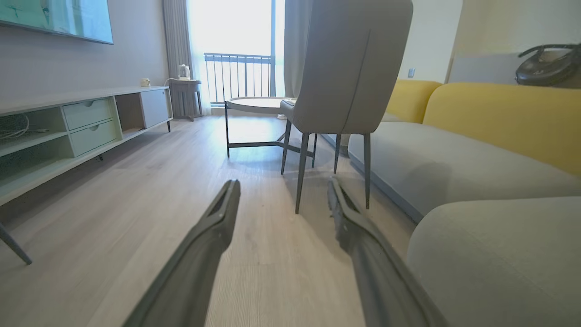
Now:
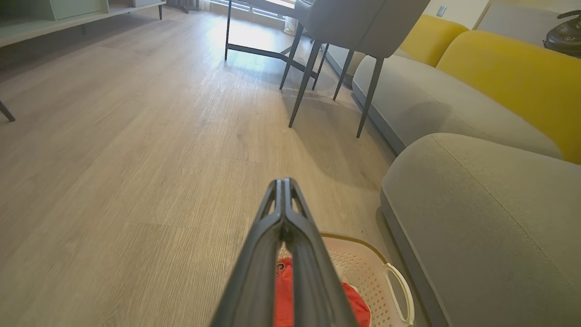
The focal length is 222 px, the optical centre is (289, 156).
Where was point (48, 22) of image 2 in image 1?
[68, 160]
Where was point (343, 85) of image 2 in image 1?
[340, 156]
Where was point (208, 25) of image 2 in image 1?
[211, 128]
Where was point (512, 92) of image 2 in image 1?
[506, 131]
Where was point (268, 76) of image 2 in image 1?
[269, 164]
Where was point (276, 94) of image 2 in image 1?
[278, 181]
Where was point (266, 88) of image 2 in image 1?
[268, 176]
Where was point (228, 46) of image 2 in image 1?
[229, 145]
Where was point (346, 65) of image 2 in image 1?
[338, 138]
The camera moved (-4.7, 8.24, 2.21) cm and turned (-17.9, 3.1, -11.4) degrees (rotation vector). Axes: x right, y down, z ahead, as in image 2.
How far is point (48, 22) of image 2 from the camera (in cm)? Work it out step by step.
Match in image 1: (68, 160)
Lens distortion: too large to triangulate
Depth: about 102.7 cm
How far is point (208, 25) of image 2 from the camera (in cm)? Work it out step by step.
Match in image 1: (211, 128)
Lens distortion: small
Corrected for the turn = (211, 128) rotated by (17.9, -3.1, 11.4) degrees = (203, 32)
Shift in y = 32 - 25 = 7 px, too small to triangulate
Depth: about 244.5 cm
